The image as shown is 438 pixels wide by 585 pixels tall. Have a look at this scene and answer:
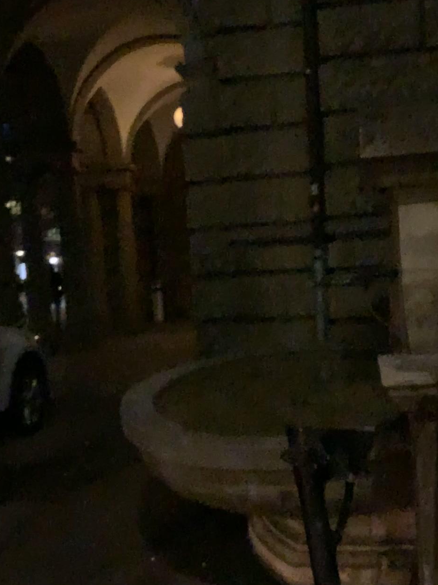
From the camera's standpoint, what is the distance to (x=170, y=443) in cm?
308

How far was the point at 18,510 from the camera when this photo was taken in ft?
15.4

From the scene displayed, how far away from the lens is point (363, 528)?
323 centimetres

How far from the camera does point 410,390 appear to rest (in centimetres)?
249

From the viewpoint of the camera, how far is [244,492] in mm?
2763
